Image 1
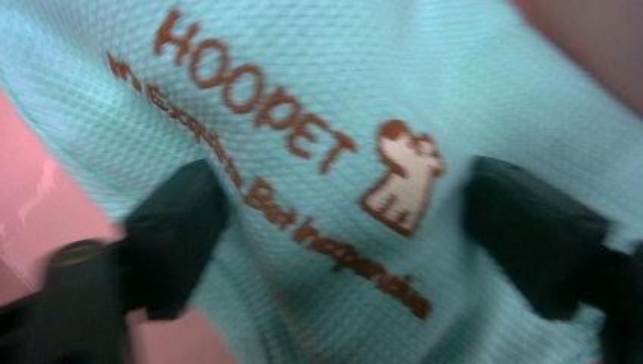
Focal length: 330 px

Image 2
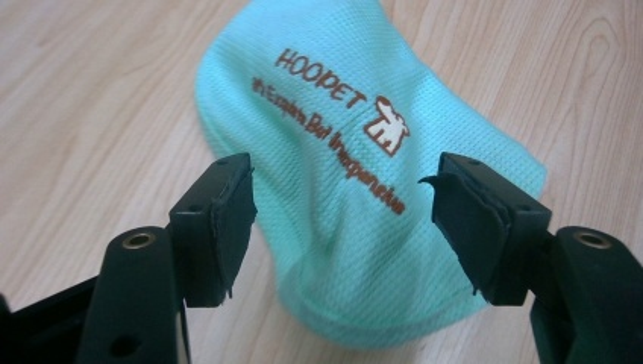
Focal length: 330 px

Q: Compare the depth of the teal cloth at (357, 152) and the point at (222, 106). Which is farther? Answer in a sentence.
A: When the teal cloth at (357, 152) and the point at (222, 106) are compared by camera distance, the farther is the point at (222, 106).
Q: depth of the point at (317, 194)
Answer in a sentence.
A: By my estimate, the point at (317, 194) is 12.6 centimeters from the camera.
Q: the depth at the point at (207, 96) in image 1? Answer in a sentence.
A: Seen from the camera, the point at (207, 96) in image 1 lies at a depth of 7.8 centimeters.
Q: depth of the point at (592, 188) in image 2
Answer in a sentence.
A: The depth at the point at (592, 188) in image 2 is 15.6 centimeters.
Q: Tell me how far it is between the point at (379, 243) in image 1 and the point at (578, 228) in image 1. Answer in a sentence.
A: The real-world distance between the point at (379, 243) in image 1 and the point at (578, 228) in image 1 is approximately 4.1 centimeters.
